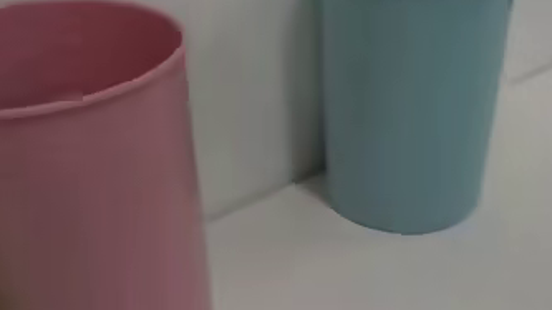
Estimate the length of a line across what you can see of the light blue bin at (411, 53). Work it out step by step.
Physical size ≈ 14.4 cm
Edge pixels: (324, 84), (498, 84)
Size in pixels = 498 - 324 = 174 px
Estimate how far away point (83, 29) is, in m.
0.410
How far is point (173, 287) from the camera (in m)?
0.397
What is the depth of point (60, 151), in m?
0.302
